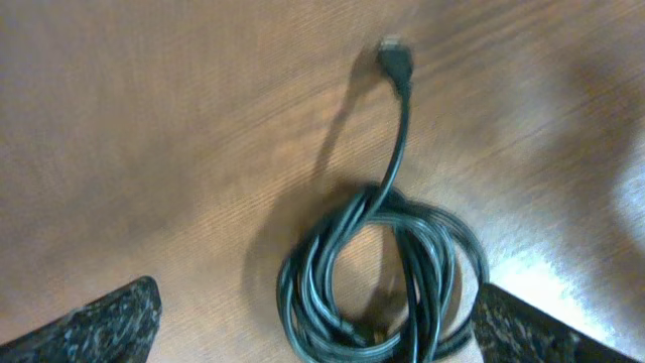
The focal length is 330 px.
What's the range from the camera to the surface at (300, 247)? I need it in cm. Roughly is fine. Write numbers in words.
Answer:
Twenty-one centimetres
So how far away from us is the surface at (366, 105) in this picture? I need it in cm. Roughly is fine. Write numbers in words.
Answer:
Twenty-two centimetres
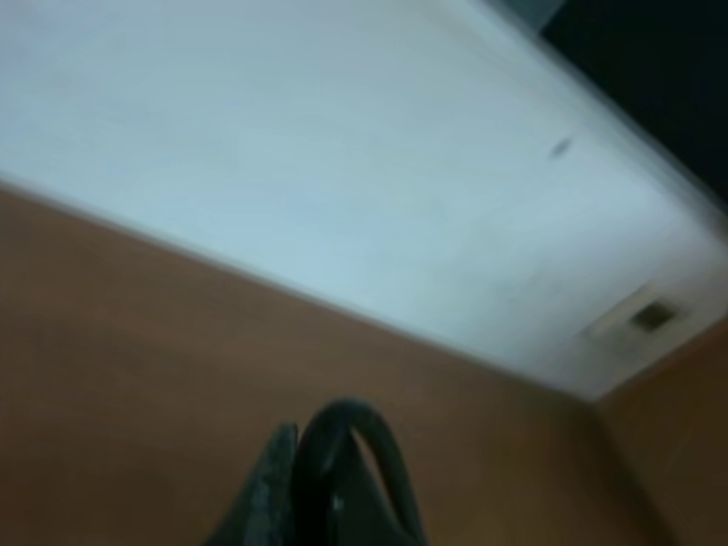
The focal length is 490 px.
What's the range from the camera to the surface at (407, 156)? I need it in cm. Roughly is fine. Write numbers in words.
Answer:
Fifty-five centimetres
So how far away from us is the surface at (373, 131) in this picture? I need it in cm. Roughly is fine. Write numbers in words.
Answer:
Fifty-two centimetres
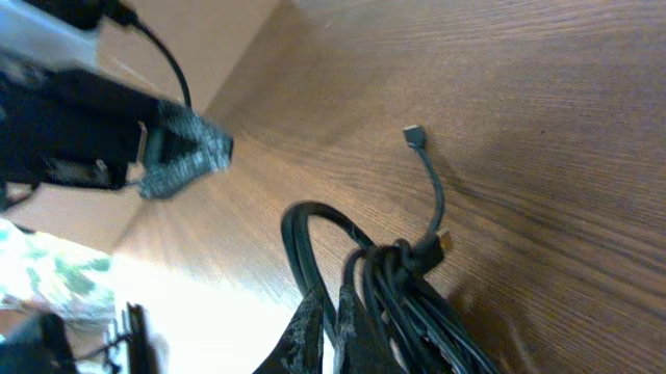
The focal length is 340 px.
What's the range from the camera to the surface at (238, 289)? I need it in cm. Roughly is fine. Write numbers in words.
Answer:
Thirty-eight centimetres
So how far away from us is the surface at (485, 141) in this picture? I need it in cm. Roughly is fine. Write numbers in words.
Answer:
Twenty-five centimetres
